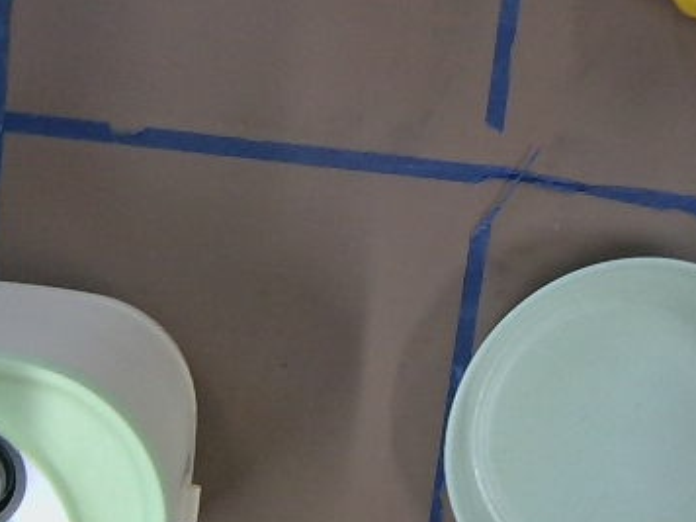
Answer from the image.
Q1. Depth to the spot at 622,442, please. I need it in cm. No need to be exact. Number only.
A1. 49

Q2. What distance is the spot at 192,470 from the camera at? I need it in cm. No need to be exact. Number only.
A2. 48

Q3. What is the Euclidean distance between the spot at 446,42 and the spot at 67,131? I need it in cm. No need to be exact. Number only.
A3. 20

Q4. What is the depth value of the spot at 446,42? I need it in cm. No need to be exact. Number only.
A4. 46

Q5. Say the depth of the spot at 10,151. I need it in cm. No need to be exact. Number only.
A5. 47

